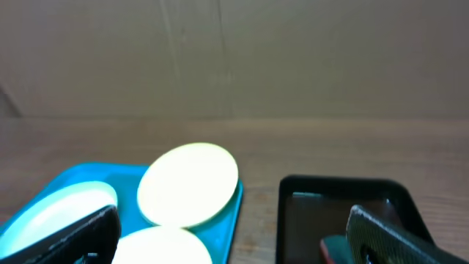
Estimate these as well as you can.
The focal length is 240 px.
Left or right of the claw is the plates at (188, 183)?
Left.
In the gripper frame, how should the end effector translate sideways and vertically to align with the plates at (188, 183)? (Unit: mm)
Left by 84mm / down by 205mm.
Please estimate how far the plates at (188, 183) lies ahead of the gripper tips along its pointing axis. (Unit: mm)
295mm.
